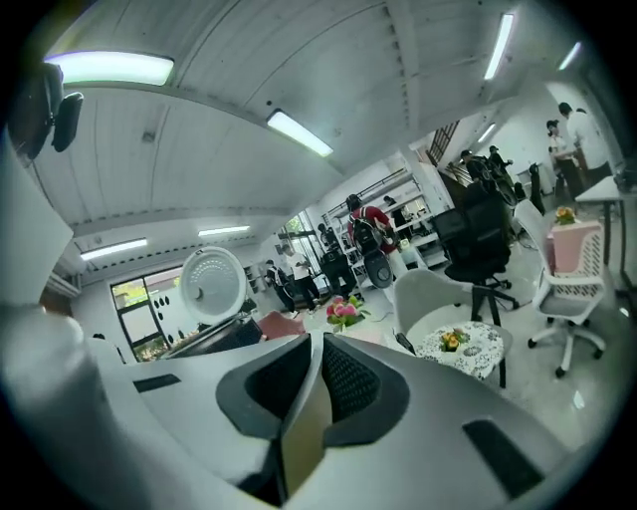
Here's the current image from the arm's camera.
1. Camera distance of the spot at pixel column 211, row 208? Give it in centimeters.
253.7 cm.
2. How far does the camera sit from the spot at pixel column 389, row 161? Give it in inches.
Estimated at 125.9 in.
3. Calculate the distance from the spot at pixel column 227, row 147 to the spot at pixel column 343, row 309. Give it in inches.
About 90.2 in apart.
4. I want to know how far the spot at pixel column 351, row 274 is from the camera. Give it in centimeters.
Its depth is about 265.2 cm.
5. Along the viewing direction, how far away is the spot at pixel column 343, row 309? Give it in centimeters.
About 40.6 cm from the camera.
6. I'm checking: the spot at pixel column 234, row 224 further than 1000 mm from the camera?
Yes.
